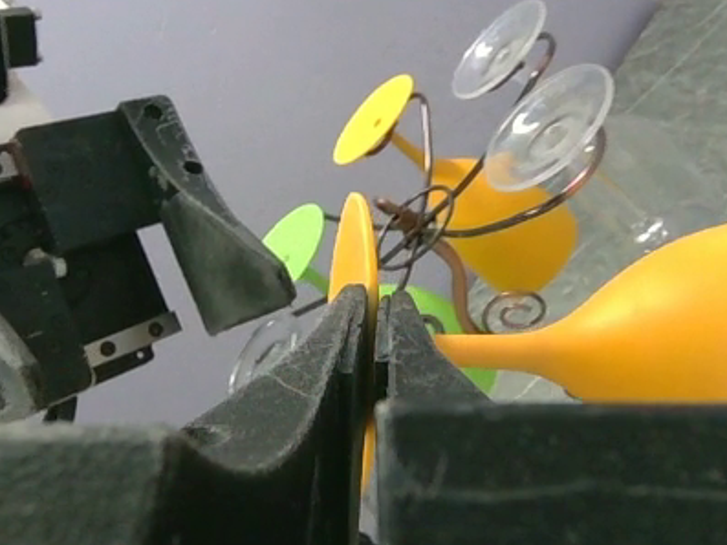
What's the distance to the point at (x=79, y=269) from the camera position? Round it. 11 in
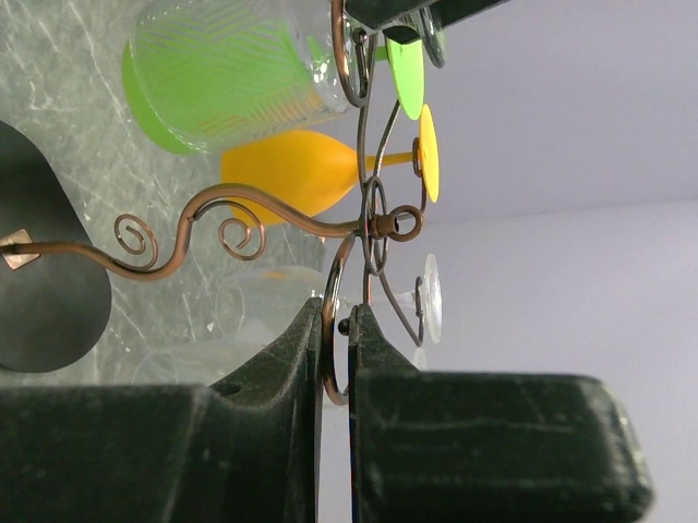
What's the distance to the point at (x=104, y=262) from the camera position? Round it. 12 in
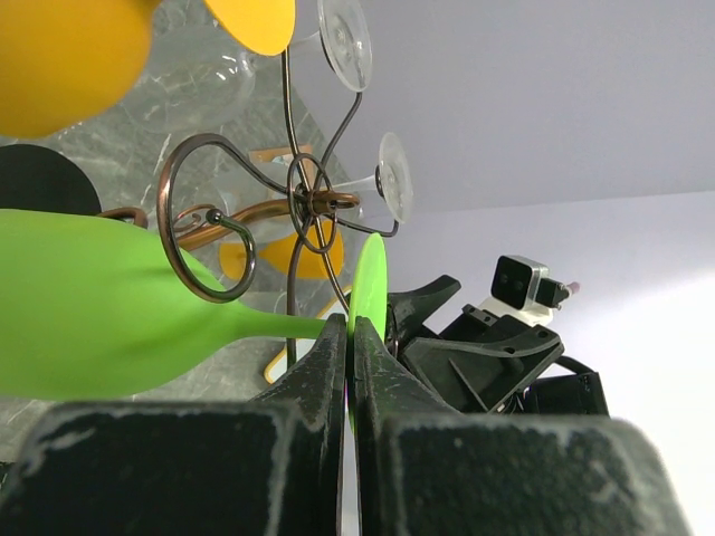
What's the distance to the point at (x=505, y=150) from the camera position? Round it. 36 in
